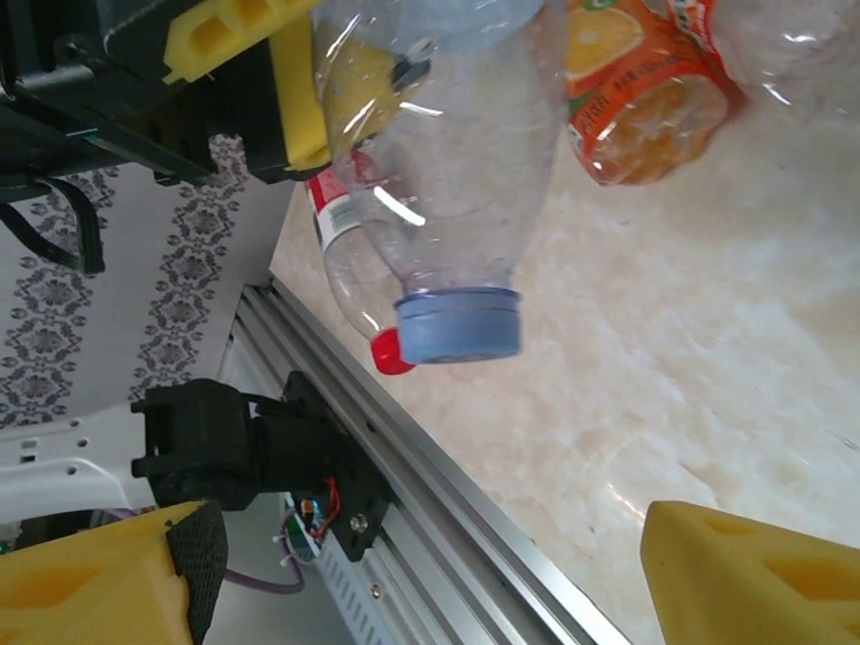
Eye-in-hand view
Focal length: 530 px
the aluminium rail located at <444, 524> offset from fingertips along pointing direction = 18.8 cm
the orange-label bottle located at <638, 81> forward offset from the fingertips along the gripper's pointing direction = 16.1 cm
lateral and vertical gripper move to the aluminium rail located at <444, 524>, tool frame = right 0.9 cm, down 19.5 cm
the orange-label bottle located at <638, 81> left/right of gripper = right
